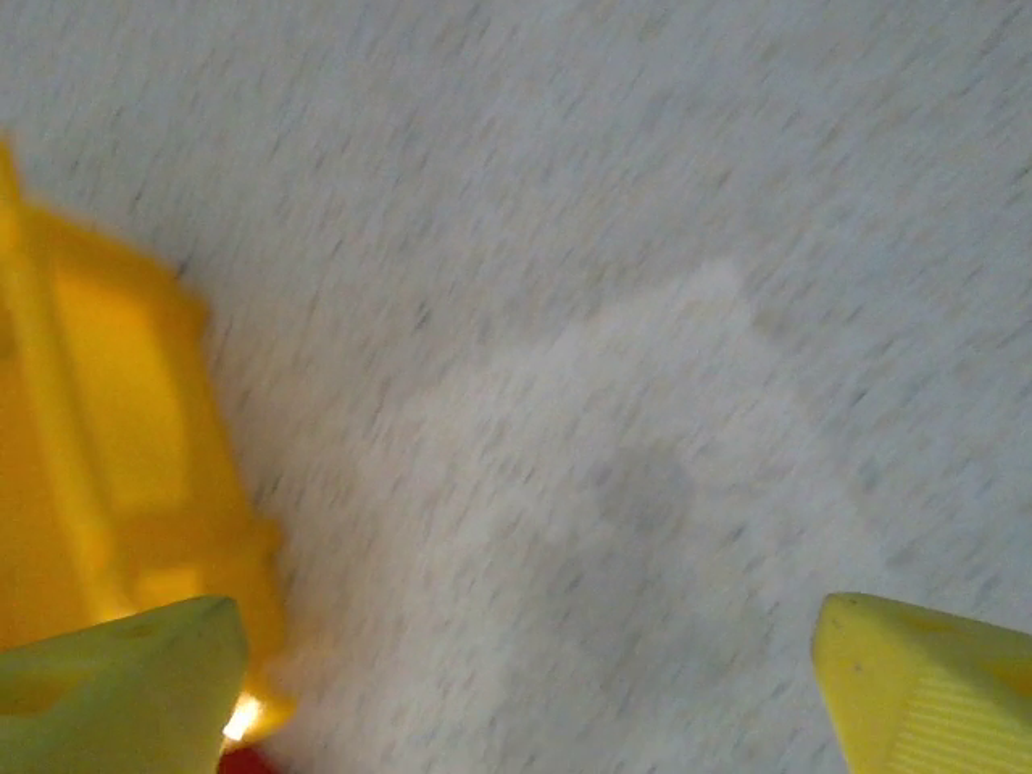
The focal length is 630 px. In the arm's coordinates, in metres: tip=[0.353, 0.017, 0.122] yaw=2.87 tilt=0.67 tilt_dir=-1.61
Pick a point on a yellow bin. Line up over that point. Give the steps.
Yellow bin: at (97, 437)
Where the gripper would land: (589, 568)
Gap right in the image ≈ -0.121 m
Gap up in the image ≈ 0.037 m
Image right, in the arm's axes = (cos(yaw), sin(yaw)) = (cos(2.87), sin(2.87)) = (-0.963, 0.268)
Image up, in the arm's axes = (-sin(yaw), cos(yaw)) = (-0.268, -0.963)
Move = gap right · image right + gap up · image up = -0.121 · (-0.963, 0.268) + 0.037 · (-0.268, -0.963) = (0.107, -0.068) m
Goal = tip + move = (0.353, 0.017) + (0.107, -0.068) = (0.460, -0.051) m
Length of the move = √(0.107² + (-0.068)²) = 0.127 m
Lined up already (within 0.02 m)? 0.127 ≥ 0.02, so no
